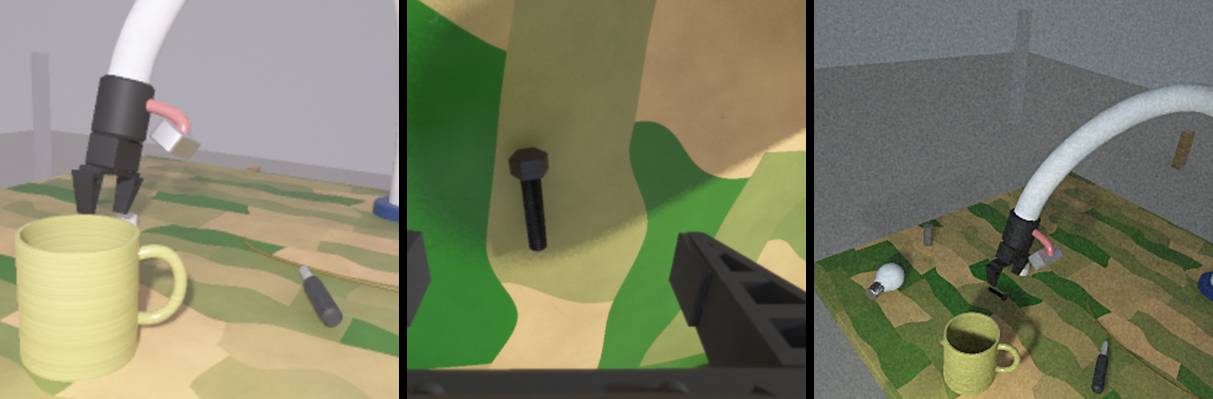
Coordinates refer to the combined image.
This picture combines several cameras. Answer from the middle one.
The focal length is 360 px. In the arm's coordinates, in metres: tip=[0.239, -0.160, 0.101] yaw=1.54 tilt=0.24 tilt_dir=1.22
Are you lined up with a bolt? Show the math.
Bolt: pixel (530, 172)
Spot straight below the gripper: (527, 184)
Error right in the image ≈ 0.001 m
Error up in the image ≈ 0.006 m
Image right, in the arm's axes = (cos(yaw), sin(yaw)) = (cos(1.54), sin(1.54)) = (0.031, 1.000)
Image up, in the arm's axes = (-sin(yaw), cos(yaw)) = (-1.000, 0.031)
Move = error right × image right + error up × image up = 0.001 × (0.031, 1.000) + 0.006 × (-1.000, 0.031) = (-0.006, 0.001) m
Target = tip + move = (0.239, -0.160) + (-0.006, 0.001) = (0.233, -0.159) m
Distance to move = √((-0.006)² + 0.001²) = 0.006 m
Lined up (within 0.02 m)? 0.006 < 0.02, so yes
